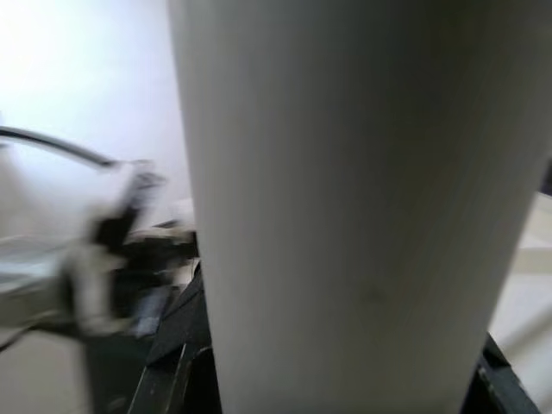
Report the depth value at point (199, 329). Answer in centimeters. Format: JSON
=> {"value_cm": 7}
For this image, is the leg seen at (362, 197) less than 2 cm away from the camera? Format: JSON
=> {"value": false}
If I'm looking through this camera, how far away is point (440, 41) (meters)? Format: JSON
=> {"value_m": 0.04}
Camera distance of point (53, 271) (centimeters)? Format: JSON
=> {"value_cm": 21}
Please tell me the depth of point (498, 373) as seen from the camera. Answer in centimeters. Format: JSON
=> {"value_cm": 6}
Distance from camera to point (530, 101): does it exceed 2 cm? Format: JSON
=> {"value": true}
